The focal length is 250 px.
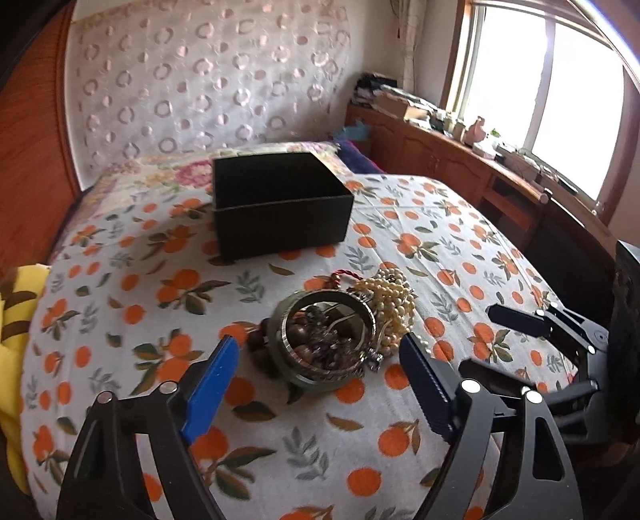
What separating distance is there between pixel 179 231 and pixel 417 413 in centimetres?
28.5

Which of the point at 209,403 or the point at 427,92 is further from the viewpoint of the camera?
the point at 427,92

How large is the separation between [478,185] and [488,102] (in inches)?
34.70

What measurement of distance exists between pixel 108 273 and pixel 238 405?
0.195 m

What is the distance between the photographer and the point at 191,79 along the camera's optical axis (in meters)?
1.227

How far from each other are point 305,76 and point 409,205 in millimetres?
1954

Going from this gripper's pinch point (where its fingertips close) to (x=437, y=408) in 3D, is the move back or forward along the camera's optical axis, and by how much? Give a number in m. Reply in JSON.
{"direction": "back", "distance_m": 0.062}

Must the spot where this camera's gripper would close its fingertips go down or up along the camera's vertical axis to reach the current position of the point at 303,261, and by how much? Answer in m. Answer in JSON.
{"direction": "up", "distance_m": 0.045}

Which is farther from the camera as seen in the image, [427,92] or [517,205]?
[427,92]

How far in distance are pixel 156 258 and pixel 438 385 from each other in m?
0.254

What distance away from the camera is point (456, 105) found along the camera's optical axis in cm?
142.0

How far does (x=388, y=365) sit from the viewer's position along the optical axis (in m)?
0.167

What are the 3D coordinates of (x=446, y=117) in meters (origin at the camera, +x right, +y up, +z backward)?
(0.944, 1.149, -1.383)

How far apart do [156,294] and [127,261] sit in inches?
2.76

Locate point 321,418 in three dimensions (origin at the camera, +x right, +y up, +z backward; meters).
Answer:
(0.001, -0.092, -0.136)

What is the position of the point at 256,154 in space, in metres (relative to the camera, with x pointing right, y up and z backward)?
(-0.077, 0.145, -0.271)

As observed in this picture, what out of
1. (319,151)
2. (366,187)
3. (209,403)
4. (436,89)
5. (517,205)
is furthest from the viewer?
(436,89)

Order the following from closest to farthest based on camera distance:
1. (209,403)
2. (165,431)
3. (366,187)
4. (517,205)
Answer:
(165,431)
(209,403)
(366,187)
(517,205)

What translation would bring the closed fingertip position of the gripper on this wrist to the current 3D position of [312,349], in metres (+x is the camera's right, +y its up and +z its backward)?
(-0.004, -0.013, -0.016)

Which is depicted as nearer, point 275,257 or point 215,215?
point 215,215

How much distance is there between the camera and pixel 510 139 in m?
1.133

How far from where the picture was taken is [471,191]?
115.1cm

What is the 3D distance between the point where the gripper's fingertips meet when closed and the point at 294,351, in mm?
22

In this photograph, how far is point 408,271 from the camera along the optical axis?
0.793 feet

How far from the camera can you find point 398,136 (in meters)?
1.516

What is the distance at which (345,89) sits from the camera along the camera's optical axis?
176.5 centimetres

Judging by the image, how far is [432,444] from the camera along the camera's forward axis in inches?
4.90
